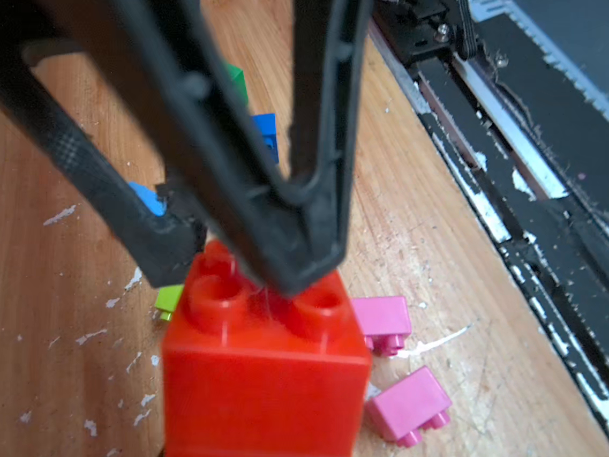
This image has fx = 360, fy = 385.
distance camera to pixel (x=45, y=294) (cm) = 23.0
distance from camera to pixel (x=529, y=411) (cm) = 20.5
pixel (x=126, y=380) z-depth (cm) = 20.5
pixel (x=126, y=380) / pixel (x=51, y=313) distance (cm) = 7.6
pixel (x=51, y=313) depth (from camera) (cm) = 22.4
pixel (x=597, y=293) camera range (cm) = 23.8
